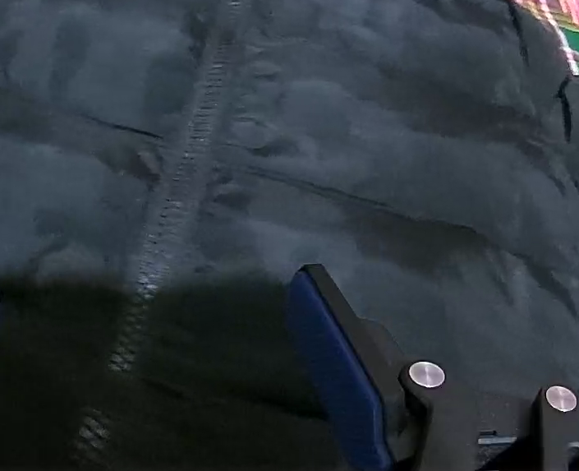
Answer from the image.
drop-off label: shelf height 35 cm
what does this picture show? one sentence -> a close-up of dark, wrinkled padded fabric that looks like a jacket, with part of a gripper at the bottom.
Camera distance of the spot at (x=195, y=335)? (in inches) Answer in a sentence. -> Seen from the camera, the spot at (x=195, y=335) lies at a depth of 5.4 inches.
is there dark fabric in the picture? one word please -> yes
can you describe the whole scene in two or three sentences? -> dark, puffy-looking fabric with seams and a zipper-like strip fills most of the view. a gripper with a blue pad and shiny round metal fasteners reaches in from the bottom right. a bit of something colourful shows in the top right corner.
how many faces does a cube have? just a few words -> six faces
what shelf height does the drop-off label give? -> 35 cm
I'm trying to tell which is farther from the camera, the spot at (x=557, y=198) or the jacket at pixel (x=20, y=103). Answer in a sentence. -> Looking at the spot at (x=557, y=198) and the jacket at pixel (x=20, y=103), the one further back is the spot at (x=557, y=198).
